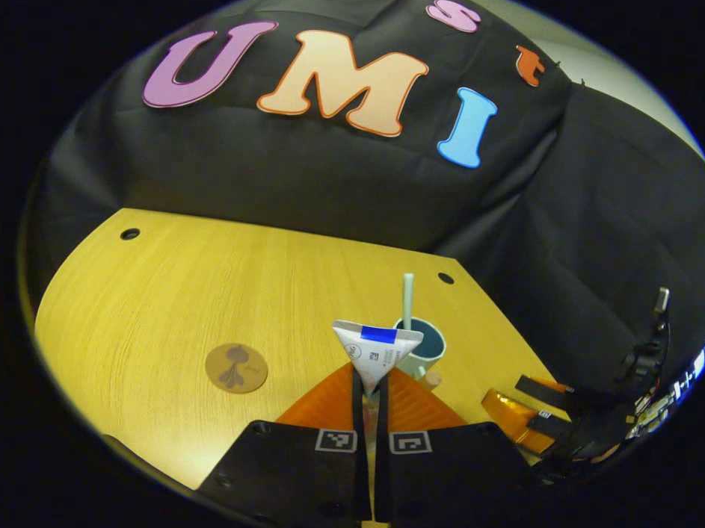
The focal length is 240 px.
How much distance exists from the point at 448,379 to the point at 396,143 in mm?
590

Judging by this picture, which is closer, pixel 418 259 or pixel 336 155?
pixel 336 155

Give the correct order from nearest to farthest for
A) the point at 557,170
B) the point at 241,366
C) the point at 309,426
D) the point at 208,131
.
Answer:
1. the point at 309,426
2. the point at 241,366
3. the point at 208,131
4. the point at 557,170

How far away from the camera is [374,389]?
116 millimetres

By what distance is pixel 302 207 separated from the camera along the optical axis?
1.918 ft

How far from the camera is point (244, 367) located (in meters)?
0.241

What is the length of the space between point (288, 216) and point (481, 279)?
0.750 meters

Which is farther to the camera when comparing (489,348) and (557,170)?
(557,170)

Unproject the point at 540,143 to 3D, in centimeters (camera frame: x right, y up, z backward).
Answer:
(65.1, 50.2, -54.5)

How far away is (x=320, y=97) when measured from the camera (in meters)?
0.395

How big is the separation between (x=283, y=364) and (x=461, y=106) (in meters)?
0.745

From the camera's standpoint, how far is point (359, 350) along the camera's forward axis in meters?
0.123

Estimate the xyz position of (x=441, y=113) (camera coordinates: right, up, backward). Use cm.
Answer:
(21.6, 44.4, -46.7)

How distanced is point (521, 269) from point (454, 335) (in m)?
0.484

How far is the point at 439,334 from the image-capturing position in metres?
0.253

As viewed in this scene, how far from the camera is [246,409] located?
19.5 cm

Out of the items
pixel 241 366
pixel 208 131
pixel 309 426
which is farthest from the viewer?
pixel 208 131

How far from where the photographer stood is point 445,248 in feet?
2.624

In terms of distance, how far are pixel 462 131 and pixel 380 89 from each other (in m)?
0.259

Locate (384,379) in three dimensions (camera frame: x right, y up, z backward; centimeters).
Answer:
(1.6, -7.2, -11.6)

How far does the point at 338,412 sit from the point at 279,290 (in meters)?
0.325

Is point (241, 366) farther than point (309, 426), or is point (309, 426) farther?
point (241, 366)

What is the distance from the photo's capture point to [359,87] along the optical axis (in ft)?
1.286
